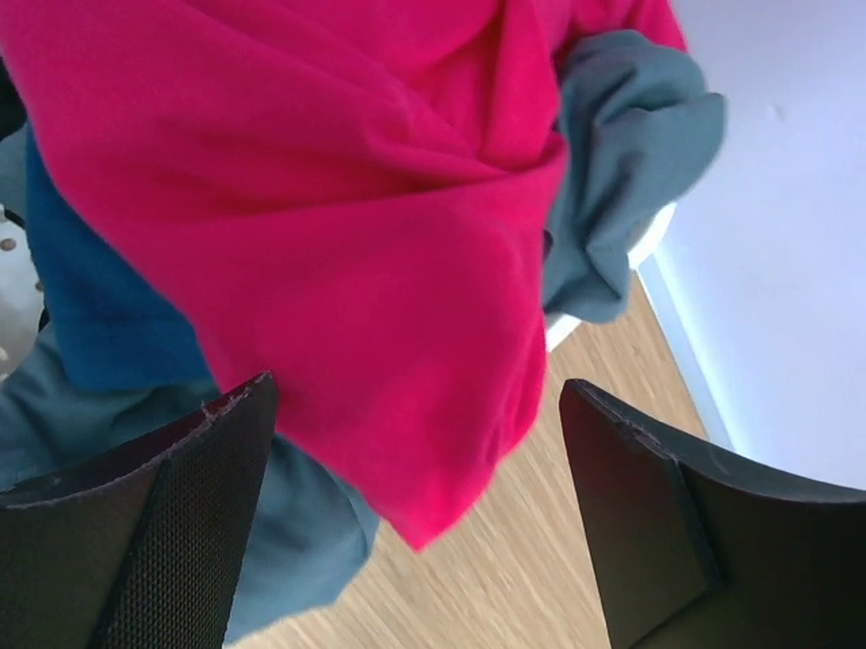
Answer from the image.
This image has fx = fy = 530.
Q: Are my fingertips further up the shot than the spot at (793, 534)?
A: Yes.
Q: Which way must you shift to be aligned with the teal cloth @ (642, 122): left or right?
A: Right.
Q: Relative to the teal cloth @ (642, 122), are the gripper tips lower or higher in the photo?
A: Lower.
